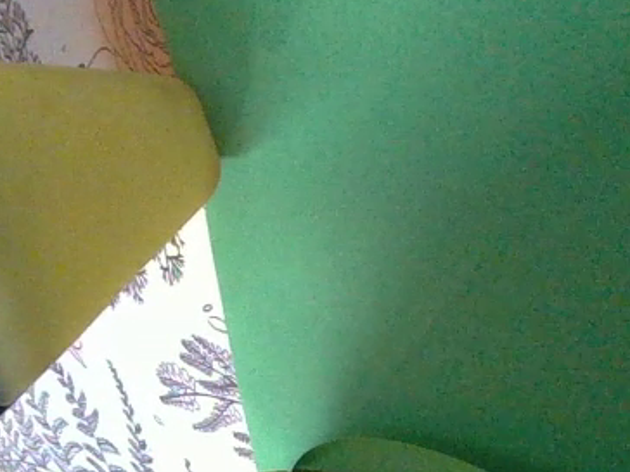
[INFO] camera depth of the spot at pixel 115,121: 0.074 metres
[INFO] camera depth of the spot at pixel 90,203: 0.070 metres
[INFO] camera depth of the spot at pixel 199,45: 0.090 metres
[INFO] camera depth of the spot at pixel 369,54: 0.072 metres
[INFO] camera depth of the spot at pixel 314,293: 0.089 metres
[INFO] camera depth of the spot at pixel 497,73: 0.063 metres
